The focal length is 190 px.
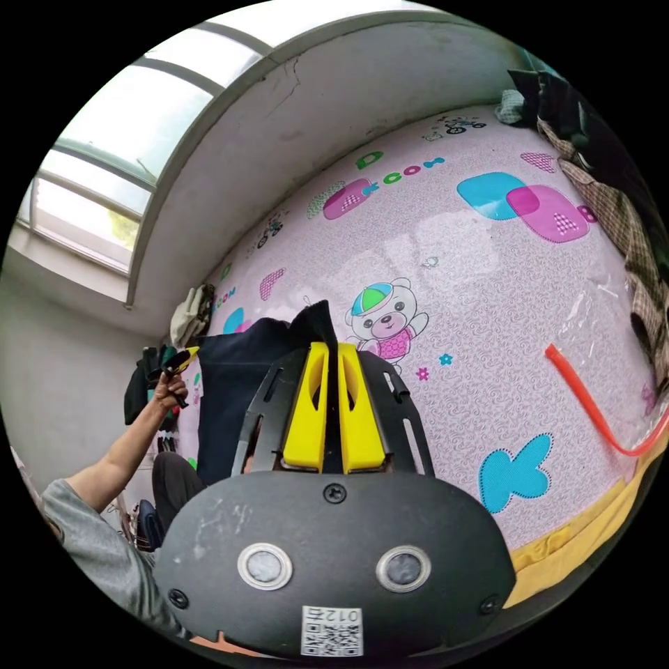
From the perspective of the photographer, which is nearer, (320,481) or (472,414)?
(320,481)

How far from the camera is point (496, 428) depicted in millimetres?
166

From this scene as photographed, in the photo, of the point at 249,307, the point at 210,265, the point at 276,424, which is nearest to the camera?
the point at 276,424

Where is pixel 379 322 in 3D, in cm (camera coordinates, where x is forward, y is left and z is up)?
(29.5, -6.5, 2.6)

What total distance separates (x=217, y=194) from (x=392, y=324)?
3.013ft

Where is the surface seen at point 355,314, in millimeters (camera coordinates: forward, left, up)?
(325, -30, 42)

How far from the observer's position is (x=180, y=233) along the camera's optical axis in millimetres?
730

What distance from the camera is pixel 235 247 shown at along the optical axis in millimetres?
874

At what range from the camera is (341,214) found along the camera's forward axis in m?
0.433

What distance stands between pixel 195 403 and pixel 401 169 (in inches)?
41.42

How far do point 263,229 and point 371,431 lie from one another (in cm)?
87.4

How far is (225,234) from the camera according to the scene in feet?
2.663

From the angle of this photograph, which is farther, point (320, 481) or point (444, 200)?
point (444, 200)

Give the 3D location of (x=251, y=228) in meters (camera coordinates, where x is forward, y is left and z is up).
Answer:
(0.815, 0.419, 0.540)

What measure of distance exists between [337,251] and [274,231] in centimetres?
38.6

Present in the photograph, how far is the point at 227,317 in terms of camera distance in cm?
64.8

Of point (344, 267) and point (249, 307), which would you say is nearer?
point (344, 267)

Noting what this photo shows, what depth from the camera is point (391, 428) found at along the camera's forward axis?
0.068m

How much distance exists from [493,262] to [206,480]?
82.6 cm

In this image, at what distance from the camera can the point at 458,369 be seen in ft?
0.695

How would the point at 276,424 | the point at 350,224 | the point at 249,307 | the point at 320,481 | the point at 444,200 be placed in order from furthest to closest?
the point at 249,307, the point at 350,224, the point at 444,200, the point at 276,424, the point at 320,481

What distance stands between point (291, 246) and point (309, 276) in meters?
0.174

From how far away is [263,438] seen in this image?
0.061 meters
